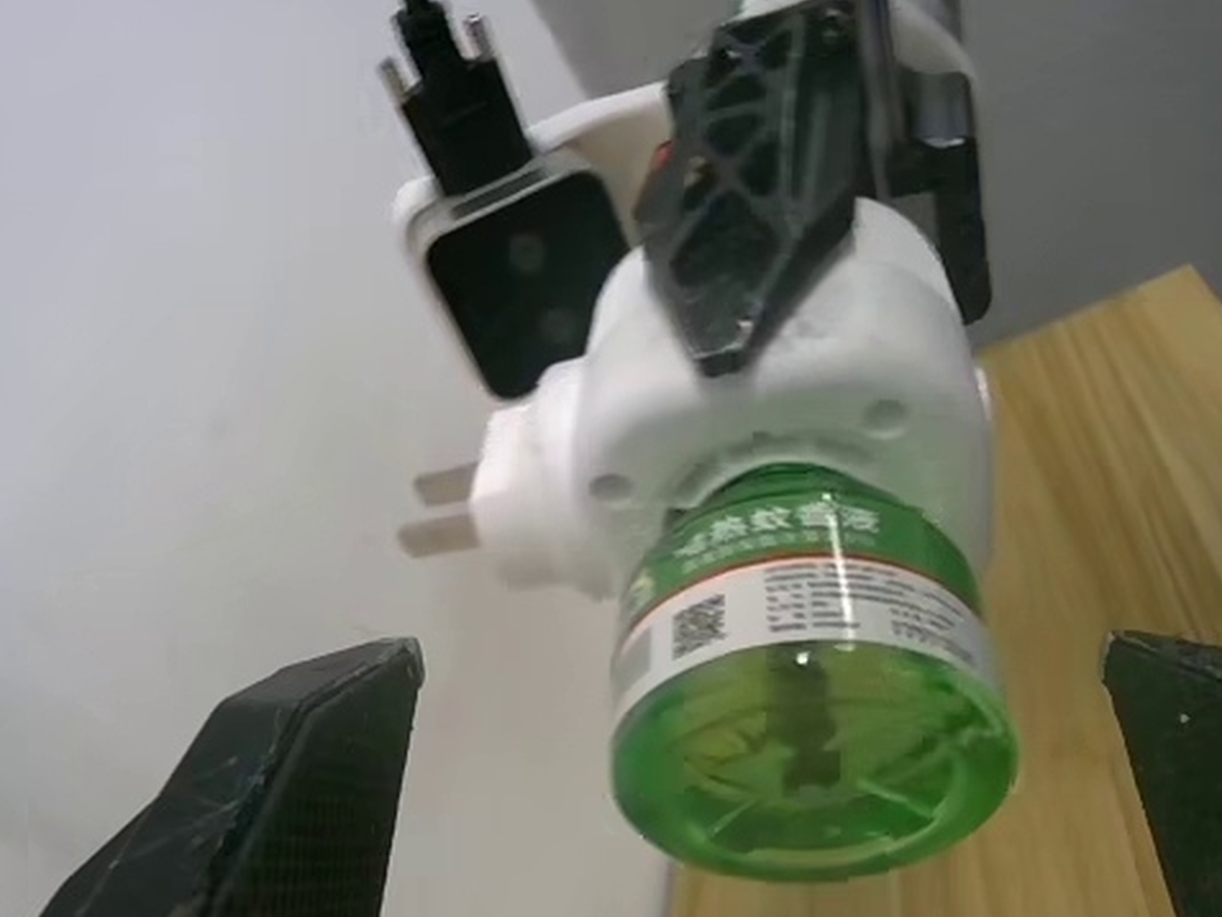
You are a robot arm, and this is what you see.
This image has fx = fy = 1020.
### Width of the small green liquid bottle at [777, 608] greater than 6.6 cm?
No

